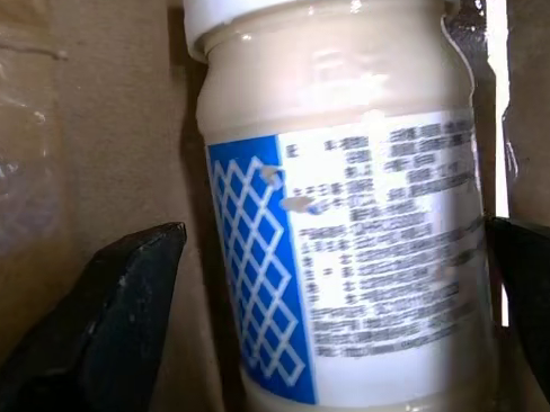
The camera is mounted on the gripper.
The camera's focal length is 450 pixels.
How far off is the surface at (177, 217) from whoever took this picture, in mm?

Its depth is about 108 mm.

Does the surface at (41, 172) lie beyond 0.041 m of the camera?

yes

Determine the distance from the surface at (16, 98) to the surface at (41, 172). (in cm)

Around 1.5 cm.

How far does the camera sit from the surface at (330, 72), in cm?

Maybe 7.1 cm.

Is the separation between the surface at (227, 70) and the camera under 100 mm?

yes

